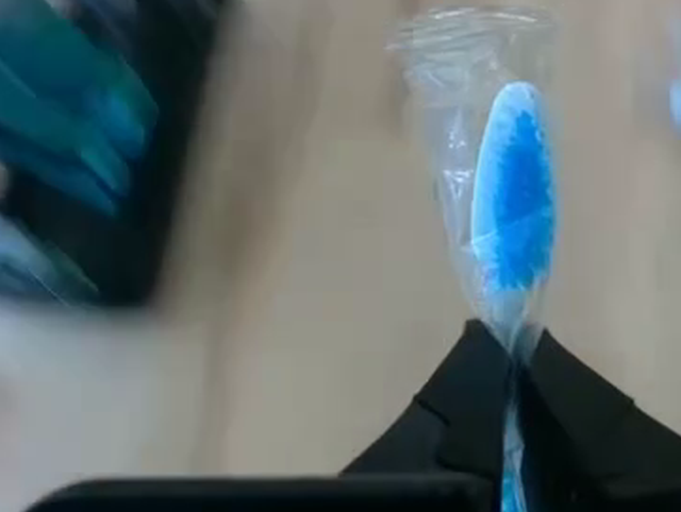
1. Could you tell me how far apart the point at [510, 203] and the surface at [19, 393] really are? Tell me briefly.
My estimate is 23.6cm.
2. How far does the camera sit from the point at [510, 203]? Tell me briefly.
Looks like 9.7cm.
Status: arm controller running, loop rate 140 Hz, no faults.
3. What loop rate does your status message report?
140 Hz
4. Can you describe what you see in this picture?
Black gripper fingers are pinching a clear plastic wrapper with a blue and white oval-ended item inside, above a blurry light wood surface with a dark container of teal items at the upper left.
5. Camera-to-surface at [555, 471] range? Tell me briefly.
That's 7.1cm.
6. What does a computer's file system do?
It organises how data is stored, named and found on a storage device.
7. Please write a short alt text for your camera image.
A robot gripper holds a plastic-wrapped blue item over a pale wooden surface.
